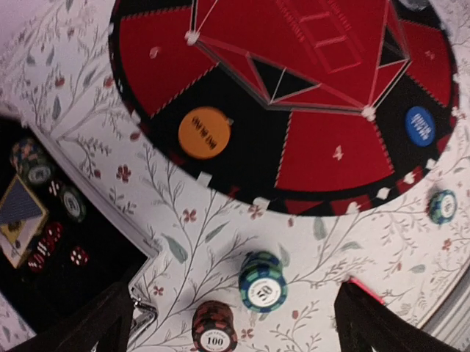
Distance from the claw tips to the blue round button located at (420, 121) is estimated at 0.286 metres.
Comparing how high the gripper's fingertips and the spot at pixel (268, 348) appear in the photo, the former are higher.
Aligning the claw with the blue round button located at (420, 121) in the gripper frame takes 0.220 metres right and 0.041 metres up.
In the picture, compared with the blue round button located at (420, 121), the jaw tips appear lower.
